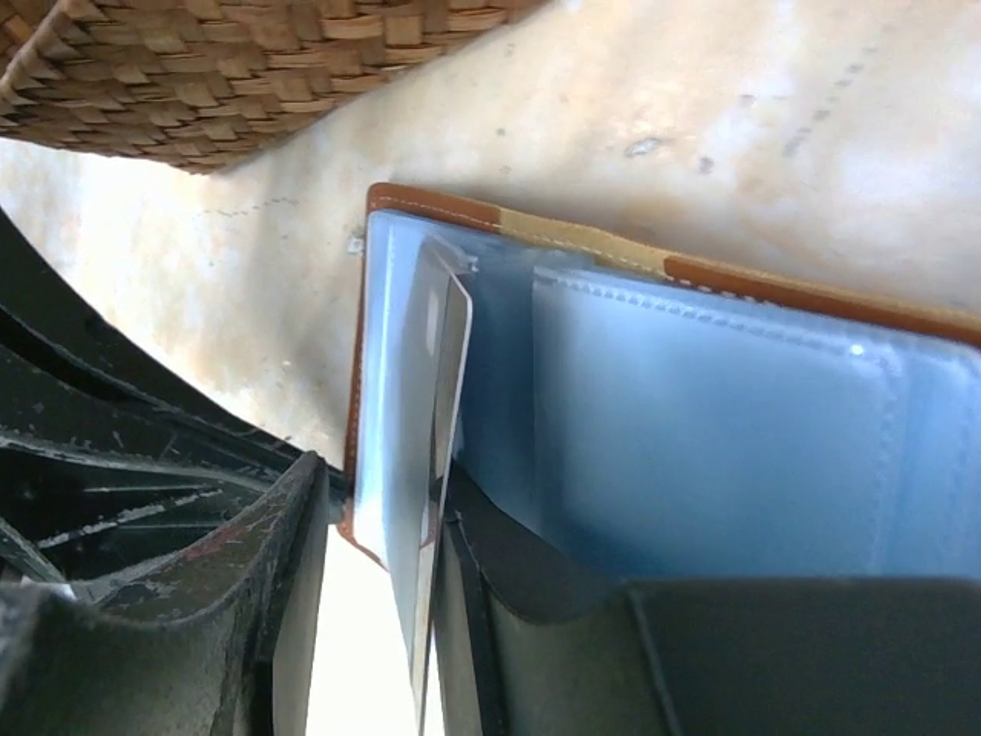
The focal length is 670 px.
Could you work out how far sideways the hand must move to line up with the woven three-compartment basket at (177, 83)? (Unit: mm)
left: 49
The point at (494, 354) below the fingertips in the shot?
no
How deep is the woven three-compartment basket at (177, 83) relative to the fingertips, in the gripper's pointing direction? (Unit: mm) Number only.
77
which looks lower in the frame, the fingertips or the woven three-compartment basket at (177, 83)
the fingertips
